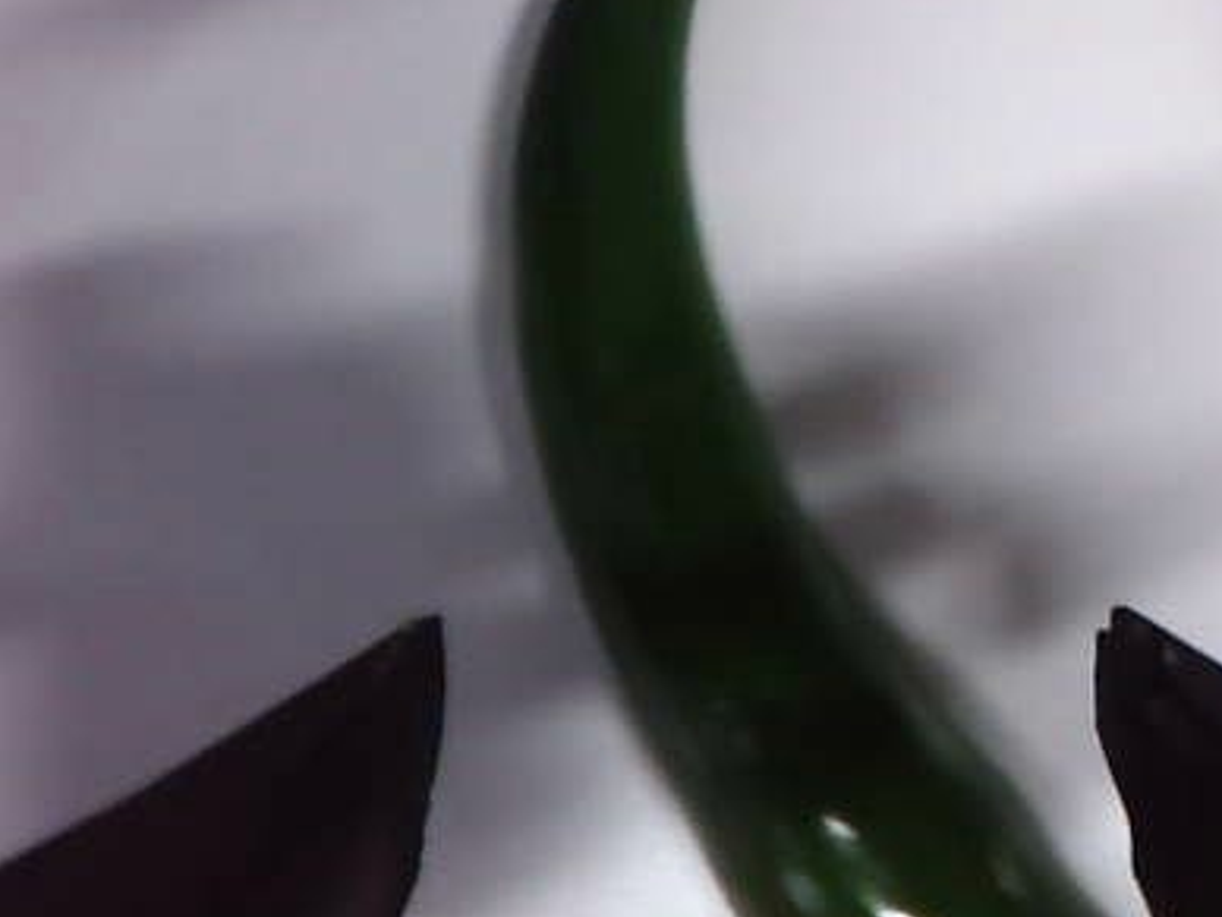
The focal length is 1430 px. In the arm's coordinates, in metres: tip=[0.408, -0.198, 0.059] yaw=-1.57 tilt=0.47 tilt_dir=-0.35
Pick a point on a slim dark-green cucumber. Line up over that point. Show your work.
Slim dark-green cucumber: at (722, 530)
Going straight down, the gripper lands at: (752, 649)
Gap right in the picture ~ -0.003 m
Gap up in the picture ~ 0.012 m
Picture right, in the arm's axes = (cos(yaw), sin(yaw)) = (cos(-1.57), sin(-1.57)) = (0.001, -1.000)
Picture up, in the arm's axes = (-sin(yaw), cos(yaw)) = (1.000, 0.001)
Move = gap right * picture right + gap up * picture up = -0.003 * (0.001, -1.000) + 0.012 * (1.000, 0.001) = (0.012, 0.003) m
New position = tip + move = (0.408, -0.198) + (0.012, 0.003) = (0.420, -0.195) m
Distance to move = sqrt(0.012**2 + 0.003**2) = 0.012 m
Lined up before the move (within 0.02 m)? 0.012 < 0.02, so yes
